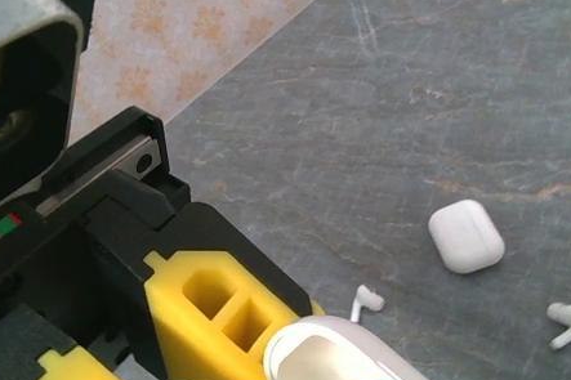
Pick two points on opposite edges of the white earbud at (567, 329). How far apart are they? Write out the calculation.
Physical size ≈ 2.5 cm
Edges: (567, 304), (567, 344)
Size in the image = 344 - 304 = 40 px
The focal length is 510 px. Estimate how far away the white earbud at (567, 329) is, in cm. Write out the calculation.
Depth = focal length · physical size / size in the image = 510 · 2.5 / 40 = 31.9 cm
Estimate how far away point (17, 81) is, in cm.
7.1
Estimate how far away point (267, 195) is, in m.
0.511
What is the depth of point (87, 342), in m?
0.138
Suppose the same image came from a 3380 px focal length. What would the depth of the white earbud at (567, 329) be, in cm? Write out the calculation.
Depth = focal length · physical size / size in the image = 3380 · 2.5 / 40 = 211.2 cm
